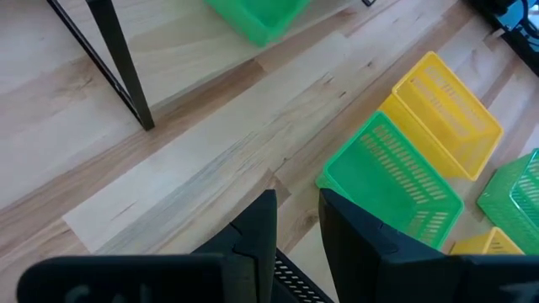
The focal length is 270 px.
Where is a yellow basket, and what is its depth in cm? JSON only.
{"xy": [434, 109], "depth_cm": 42.3}
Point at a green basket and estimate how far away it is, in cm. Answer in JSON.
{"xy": [379, 172], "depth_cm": 36.2}
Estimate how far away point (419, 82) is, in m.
0.415
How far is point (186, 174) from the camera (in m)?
0.292
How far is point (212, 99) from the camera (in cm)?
32.4
